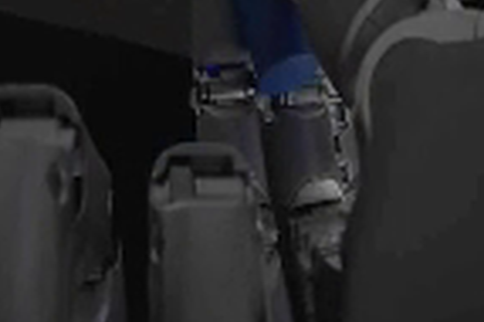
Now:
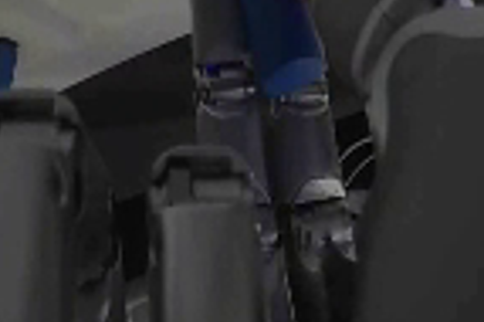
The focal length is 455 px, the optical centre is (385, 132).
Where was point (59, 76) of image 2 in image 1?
out of view
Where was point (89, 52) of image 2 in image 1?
out of view
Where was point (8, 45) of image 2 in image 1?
out of view
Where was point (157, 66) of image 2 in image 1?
out of view
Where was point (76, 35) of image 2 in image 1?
out of view
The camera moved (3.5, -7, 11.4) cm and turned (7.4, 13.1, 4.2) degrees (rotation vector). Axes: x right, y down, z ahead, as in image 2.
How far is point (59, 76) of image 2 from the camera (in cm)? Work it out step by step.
Same point in image 1: out of view, so can't triangulate
Depth by eye ≈ 18.6 cm
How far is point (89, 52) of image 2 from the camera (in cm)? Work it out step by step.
Same point in image 1: out of view, so can't triangulate
Depth by eye ≈ 18.3 cm
